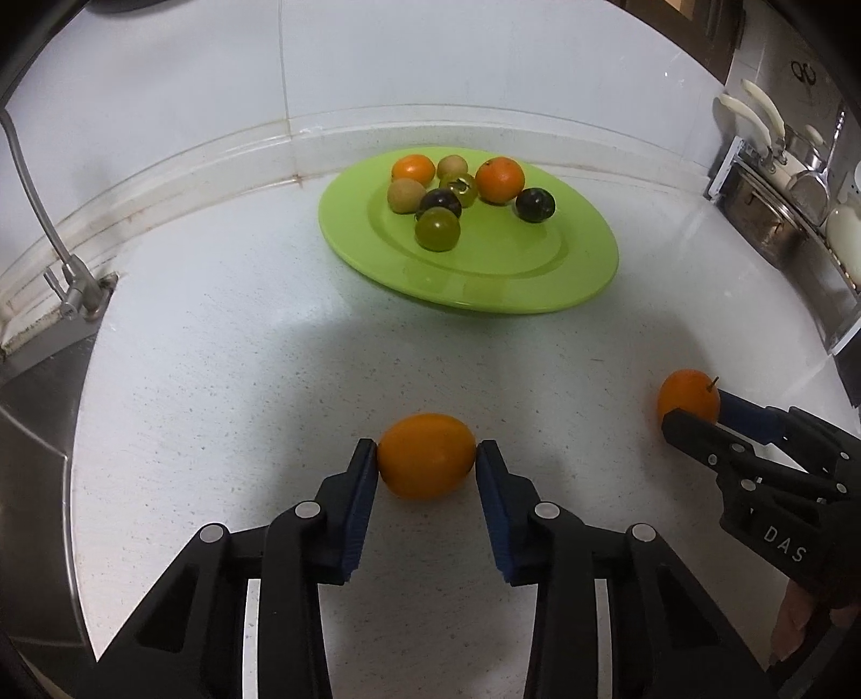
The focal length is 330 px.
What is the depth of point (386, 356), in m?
0.162
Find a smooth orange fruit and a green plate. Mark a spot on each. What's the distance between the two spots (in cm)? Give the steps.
Smooth orange fruit: at (425, 452), depth: about 10.8 cm
Green plate: at (506, 263), depth: about 20.1 cm
Offset in the image plane: about 10.8 cm
Depth offset = 20.1 - 10.8 = 9.3 cm
Total distance = sqrt(offset in the image plane^2 + depth offset^2) = sqrt(10.8^2 + 9.3^2) = 14.3 cm
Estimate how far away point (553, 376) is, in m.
0.162
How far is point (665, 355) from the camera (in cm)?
17.8
